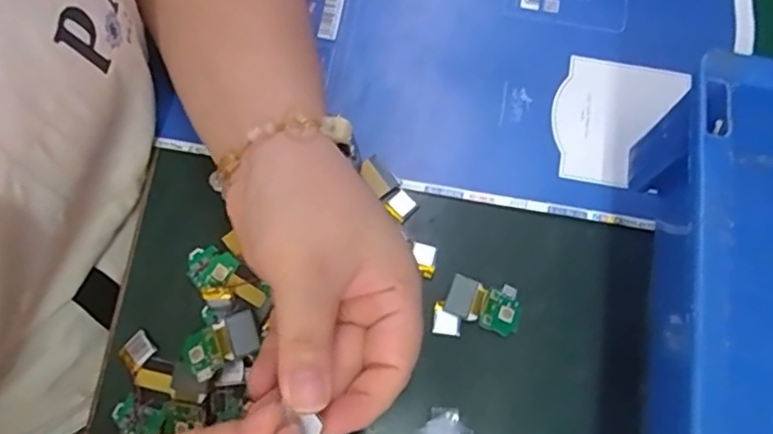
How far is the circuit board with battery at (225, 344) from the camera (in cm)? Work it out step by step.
Endpoints: (182, 344), (259, 344)
Physical span: about 3.8 cm
Apparent span = 259 - 182 = 77 px
Focal length: about 620 px
Depth = focal length * physical span / apparent span = 620 * 3.8 / 77 = 30.6 cm
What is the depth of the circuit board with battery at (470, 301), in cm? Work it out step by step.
Endpoints: (433, 306), (520, 306)
Physical span: about 4.5 cm
Apparent span = 520 - 433 = 87 px
Depth = focal length * physical span / apparent span = 620 * 4.5 / 87 = 32.1 cm
